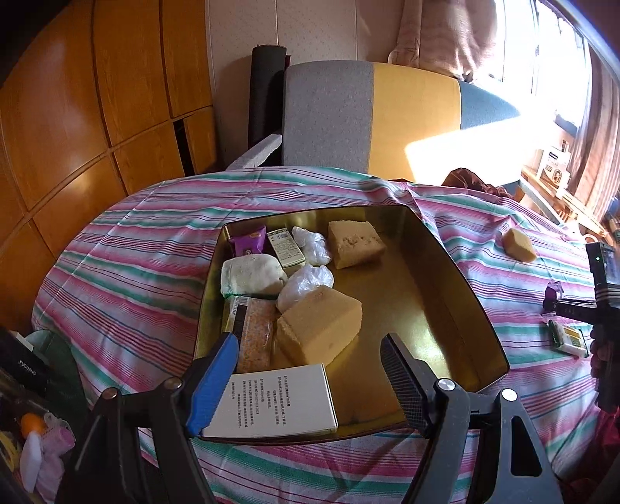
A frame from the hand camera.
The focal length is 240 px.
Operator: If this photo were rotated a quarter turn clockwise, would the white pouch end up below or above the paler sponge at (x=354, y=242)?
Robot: above
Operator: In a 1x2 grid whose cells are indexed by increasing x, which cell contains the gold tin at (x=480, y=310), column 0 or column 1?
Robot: column 1
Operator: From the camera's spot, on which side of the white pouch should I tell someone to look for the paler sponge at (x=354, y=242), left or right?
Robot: right
